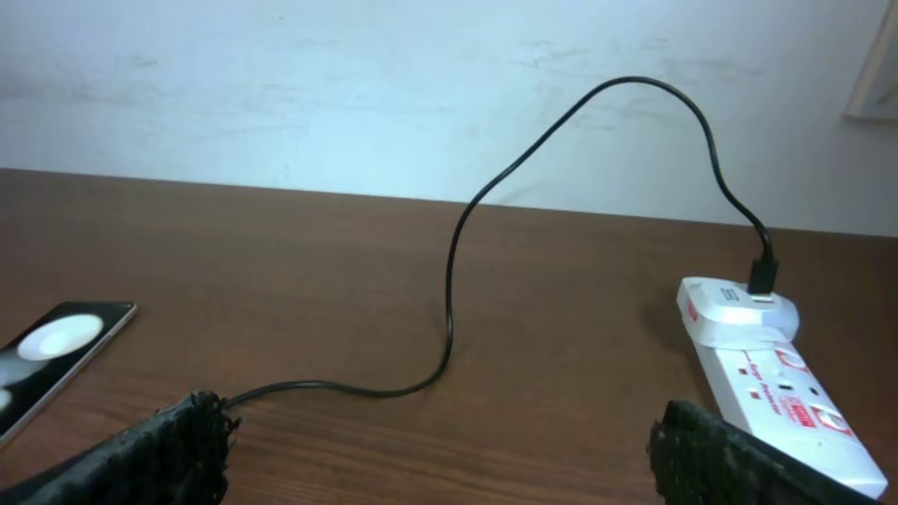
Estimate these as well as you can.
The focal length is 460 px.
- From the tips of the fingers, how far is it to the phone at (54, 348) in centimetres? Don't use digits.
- forty-one centimetres
